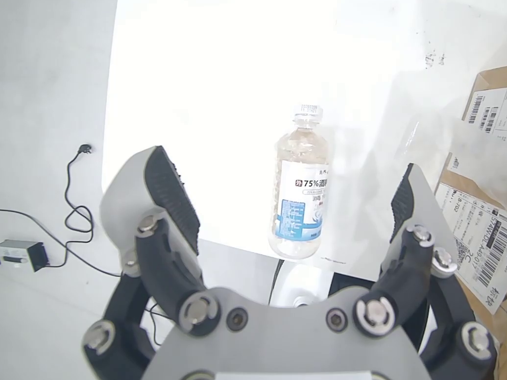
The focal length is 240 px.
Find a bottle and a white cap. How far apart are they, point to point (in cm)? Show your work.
Bottle: pixel (301, 151), depth ≈ 25.7 cm
White cap: pixel (311, 113), depth ≈ 26.1 cm
Offset across the image ≈ 4.4 cm
Depth offset = 26.1 − 25.7 = 0.4 cm
Straight-line distance = √(offset across the image² + depth offset²) = √(4.4² + 0.4²) = 4.4 cm
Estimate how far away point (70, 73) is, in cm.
94.9
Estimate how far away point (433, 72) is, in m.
0.283
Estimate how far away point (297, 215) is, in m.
0.262
